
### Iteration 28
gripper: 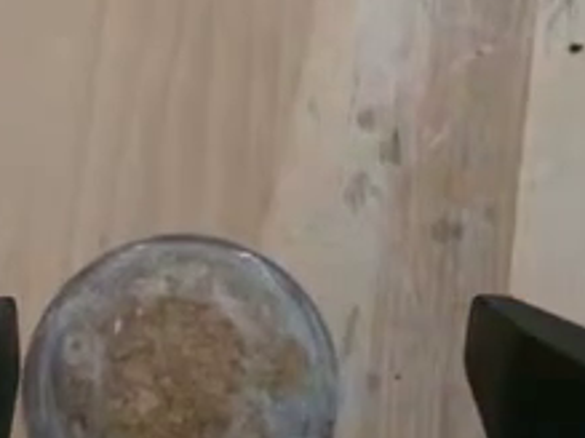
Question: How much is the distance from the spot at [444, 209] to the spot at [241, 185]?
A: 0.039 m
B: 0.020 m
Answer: A: 0.039 m


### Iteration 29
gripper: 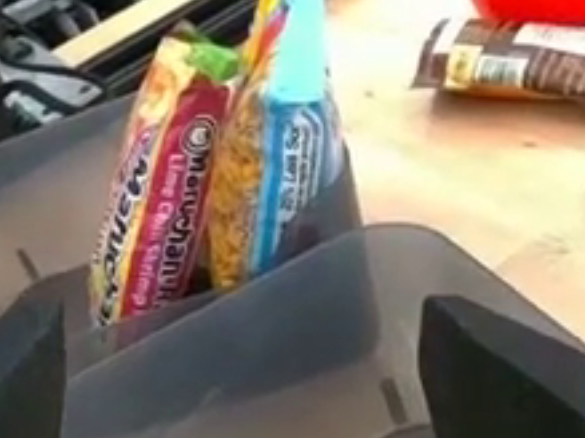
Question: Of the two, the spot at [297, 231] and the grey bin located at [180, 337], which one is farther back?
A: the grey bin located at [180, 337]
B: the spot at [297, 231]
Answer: B: the spot at [297, 231]

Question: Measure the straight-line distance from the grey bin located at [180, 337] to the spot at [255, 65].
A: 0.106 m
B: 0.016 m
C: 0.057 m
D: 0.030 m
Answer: A: 0.106 m

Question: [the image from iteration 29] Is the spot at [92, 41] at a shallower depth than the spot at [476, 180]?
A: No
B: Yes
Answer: A: No

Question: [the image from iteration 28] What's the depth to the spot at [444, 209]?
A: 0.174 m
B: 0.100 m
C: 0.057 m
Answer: A: 0.174 m


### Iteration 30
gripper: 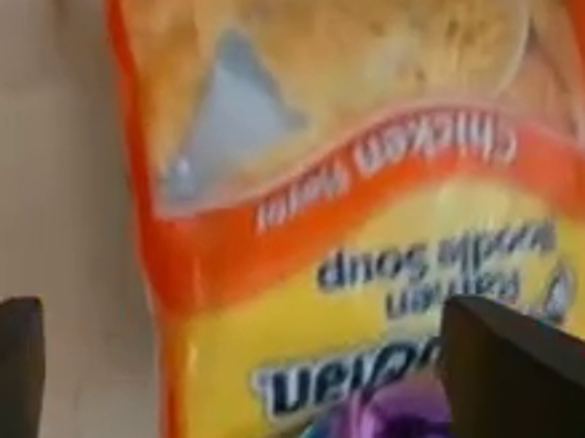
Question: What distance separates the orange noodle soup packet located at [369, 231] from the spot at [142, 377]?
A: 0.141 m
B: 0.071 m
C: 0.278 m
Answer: B: 0.071 m

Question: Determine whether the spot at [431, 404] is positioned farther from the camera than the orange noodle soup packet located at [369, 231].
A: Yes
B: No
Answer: A: Yes


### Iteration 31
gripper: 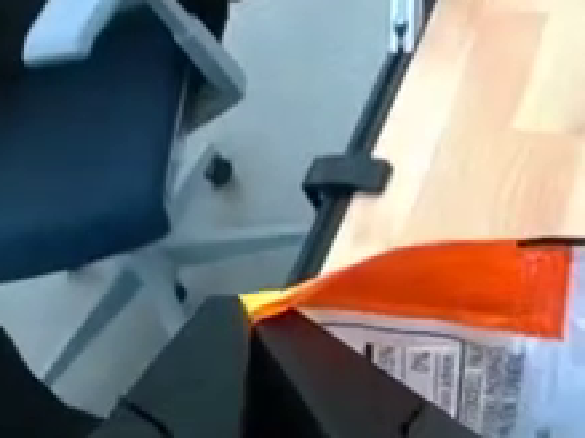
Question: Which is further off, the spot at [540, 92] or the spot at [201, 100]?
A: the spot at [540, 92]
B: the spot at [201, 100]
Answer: B: the spot at [201, 100]


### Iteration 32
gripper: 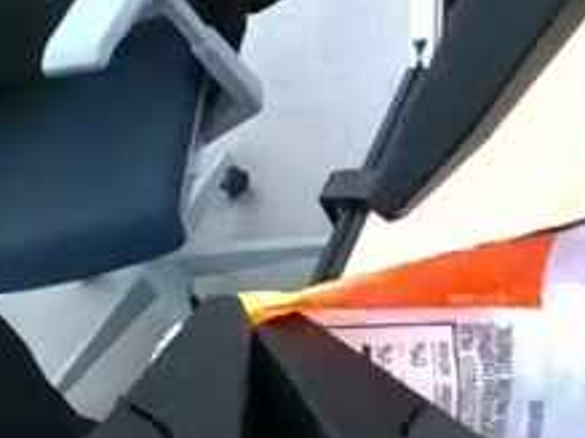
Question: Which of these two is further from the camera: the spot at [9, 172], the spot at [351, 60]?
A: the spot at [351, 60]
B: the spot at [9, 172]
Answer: A: the spot at [351, 60]

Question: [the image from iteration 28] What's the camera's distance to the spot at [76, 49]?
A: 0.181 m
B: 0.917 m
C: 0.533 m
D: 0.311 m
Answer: A: 0.181 m

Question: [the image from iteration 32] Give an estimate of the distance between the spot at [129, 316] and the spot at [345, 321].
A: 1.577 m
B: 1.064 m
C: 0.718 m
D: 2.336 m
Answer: A: 1.577 m

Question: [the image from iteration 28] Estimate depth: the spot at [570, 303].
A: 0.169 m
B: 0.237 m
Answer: A: 0.169 m

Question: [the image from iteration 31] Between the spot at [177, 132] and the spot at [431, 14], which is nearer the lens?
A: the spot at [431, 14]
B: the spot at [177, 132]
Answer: A: the spot at [431, 14]

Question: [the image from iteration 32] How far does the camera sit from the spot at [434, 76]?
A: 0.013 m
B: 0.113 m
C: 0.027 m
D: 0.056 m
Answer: B: 0.113 m

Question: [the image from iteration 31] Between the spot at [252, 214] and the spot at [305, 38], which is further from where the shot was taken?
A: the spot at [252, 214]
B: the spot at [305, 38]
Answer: B: the spot at [305, 38]

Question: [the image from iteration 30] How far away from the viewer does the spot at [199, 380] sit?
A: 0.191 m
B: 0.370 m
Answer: A: 0.191 m

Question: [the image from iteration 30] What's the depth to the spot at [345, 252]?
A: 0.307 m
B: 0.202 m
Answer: B: 0.202 m

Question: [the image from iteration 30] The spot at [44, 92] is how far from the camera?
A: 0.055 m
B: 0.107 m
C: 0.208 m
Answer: C: 0.208 m

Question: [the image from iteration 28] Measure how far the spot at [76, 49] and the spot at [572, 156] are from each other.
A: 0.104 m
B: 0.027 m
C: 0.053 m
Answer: A: 0.104 m

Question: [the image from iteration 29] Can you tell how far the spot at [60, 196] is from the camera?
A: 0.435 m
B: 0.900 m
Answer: A: 0.435 m

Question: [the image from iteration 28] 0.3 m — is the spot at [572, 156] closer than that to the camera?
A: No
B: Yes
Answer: B: Yes

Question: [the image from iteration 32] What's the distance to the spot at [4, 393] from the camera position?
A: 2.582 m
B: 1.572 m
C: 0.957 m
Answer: C: 0.957 m

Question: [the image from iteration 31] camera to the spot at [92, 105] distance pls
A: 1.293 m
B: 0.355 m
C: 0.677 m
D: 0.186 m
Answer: A: 1.293 m

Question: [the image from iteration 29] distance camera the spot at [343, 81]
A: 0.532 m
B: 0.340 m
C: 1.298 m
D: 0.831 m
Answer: A: 0.532 m

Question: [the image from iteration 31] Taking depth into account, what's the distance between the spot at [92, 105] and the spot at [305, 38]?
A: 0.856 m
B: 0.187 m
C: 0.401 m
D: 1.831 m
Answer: A: 0.856 m

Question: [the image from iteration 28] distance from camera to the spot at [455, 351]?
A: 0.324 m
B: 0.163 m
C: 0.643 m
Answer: B: 0.163 m

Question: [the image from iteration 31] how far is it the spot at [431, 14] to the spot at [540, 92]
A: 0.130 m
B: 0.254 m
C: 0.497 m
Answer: A: 0.130 m

